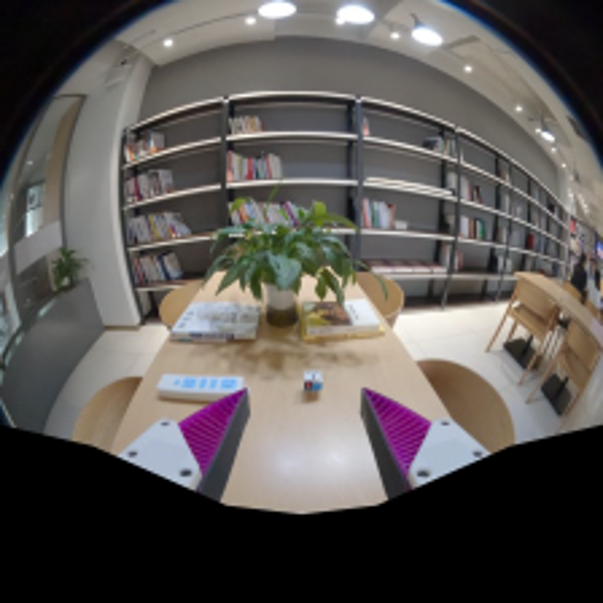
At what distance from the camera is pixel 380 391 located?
0.448 m

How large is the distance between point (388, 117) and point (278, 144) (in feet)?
3.668

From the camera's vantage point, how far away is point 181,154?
1620mm

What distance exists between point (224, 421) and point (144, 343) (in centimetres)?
224.0

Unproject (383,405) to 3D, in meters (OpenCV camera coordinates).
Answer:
(0.048, 0.061, 0.123)

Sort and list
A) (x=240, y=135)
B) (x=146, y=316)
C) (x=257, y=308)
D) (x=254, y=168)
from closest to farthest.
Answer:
(x=257, y=308), (x=240, y=135), (x=254, y=168), (x=146, y=316)

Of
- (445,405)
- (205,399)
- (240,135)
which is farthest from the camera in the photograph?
(240,135)

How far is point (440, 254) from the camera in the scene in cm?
221.2

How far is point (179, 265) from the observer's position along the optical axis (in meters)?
2.082

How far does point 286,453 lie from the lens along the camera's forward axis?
12.98 inches

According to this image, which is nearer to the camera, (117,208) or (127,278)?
(117,208)

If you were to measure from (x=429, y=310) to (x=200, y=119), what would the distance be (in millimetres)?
2965

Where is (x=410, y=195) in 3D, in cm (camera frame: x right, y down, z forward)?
(106.7, -103.9, 197.5)

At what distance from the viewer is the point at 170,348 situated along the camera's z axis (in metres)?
0.576

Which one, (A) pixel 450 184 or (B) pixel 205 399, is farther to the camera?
(A) pixel 450 184

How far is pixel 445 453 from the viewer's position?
6.6cm

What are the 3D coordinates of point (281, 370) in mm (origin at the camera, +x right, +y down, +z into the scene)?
(-47, 157, 518)

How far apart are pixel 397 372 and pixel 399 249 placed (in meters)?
2.054

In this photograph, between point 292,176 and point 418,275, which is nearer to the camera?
point 292,176

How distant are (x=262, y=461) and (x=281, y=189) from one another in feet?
6.703

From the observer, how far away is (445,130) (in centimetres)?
159.0

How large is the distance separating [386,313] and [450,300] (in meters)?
1.918

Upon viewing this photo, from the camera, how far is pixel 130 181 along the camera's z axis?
4.982 feet
